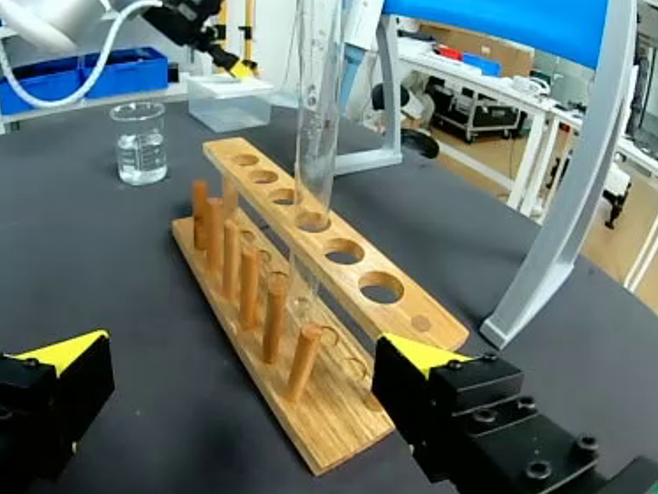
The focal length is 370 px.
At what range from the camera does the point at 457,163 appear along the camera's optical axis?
2691mm

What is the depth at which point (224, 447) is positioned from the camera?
17.7cm

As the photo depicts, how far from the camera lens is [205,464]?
0.544ft

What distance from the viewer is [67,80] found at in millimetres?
1214

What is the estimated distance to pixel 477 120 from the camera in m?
3.00

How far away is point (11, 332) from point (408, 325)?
261 millimetres

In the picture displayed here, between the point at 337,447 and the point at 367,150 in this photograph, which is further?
the point at 367,150

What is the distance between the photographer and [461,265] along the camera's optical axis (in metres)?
0.34

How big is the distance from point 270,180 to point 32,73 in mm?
2032

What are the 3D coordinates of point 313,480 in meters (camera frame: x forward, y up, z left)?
(0.170, -0.124, 0.001)

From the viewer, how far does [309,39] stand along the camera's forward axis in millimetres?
147

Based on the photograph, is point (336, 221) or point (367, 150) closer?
point (336, 221)

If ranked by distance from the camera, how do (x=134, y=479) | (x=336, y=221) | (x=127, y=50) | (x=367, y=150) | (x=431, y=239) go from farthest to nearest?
(x=127, y=50), (x=367, y=150), (x=431, y=239), (x=336, y=221), (x=134, y=479)

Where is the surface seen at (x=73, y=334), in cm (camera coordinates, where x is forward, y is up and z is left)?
(20.8, -6.6, 17.2)

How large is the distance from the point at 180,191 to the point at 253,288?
8.76 inches

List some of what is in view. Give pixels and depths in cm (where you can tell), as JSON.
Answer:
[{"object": "test tube", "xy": [320, 76], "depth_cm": 15.6}, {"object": "rack", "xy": [327, 327]}]

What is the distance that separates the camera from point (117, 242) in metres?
0.29

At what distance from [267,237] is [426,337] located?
0.22m
